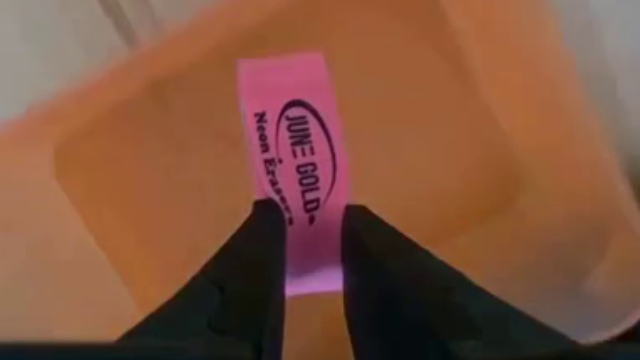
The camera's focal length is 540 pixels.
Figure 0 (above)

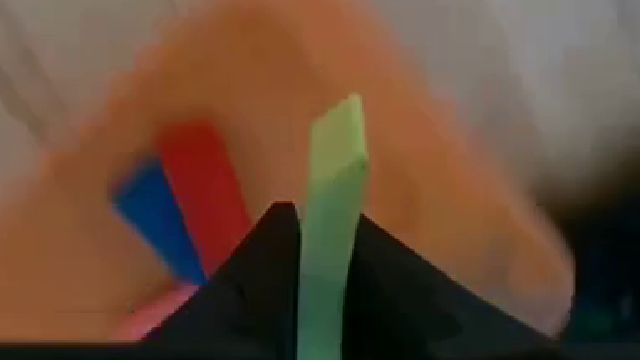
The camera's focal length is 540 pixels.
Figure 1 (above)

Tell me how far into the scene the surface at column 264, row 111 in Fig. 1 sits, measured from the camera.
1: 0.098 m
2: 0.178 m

2

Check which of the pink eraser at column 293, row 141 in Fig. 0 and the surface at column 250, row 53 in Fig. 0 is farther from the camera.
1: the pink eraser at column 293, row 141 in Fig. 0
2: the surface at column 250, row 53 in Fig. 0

2

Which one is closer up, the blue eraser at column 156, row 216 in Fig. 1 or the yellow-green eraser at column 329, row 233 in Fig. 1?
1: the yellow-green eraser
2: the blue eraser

1

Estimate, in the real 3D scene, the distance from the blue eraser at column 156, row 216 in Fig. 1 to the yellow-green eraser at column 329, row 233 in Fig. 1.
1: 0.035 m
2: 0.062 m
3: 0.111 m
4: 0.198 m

3

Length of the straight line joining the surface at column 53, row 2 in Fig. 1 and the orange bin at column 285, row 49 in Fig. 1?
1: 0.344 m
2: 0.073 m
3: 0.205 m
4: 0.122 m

2

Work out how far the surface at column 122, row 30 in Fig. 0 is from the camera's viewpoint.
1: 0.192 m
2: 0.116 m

1

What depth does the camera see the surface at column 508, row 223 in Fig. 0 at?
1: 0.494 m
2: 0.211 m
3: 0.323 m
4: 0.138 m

2

